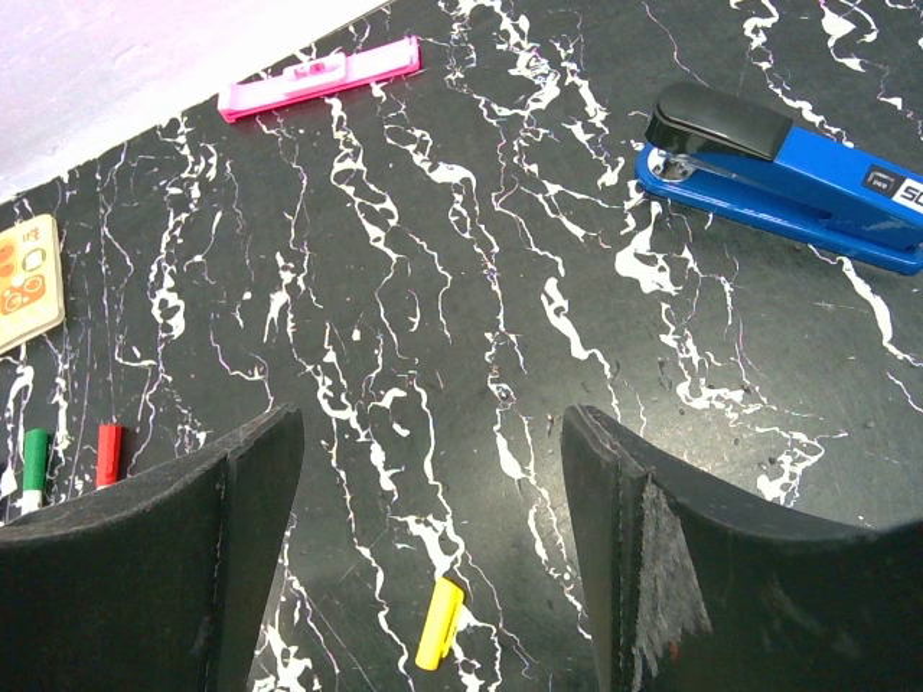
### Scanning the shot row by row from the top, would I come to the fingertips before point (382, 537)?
Yes.

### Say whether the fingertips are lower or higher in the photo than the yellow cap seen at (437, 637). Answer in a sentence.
In the photo, the fingertips appear higher than the yellow cap seen at (437, 637).

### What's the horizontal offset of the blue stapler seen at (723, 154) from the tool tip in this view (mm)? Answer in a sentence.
The arm's lateral step to align the jaws with the blue stapler seen at (723, 154) is 138 mm right.

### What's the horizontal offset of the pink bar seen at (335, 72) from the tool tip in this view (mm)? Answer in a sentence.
The arm's lateral step to align the jaws with the pink bar seen at (335, 72) is 79 mm left.

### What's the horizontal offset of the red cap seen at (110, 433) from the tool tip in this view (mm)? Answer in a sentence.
The arm's lateral step to align the jaws with the red cap seen at (110, 433) is 217 mm left.

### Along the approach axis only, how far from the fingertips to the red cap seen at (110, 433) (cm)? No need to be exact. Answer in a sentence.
Projected onto the approach axis, the distance from the fingertips to the red cap seen at (110, 433) comes to 11 cm.

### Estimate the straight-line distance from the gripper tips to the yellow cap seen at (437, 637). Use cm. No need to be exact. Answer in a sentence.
The distance separating the yellow cap seen at (437, 637) from the fingertips is 18 cm.

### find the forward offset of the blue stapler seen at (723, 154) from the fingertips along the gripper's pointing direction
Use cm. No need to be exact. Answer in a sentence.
In the gripper's forward direction, the gap from the tips to the blue stapler seen at (723, 154) measures 16 cm.

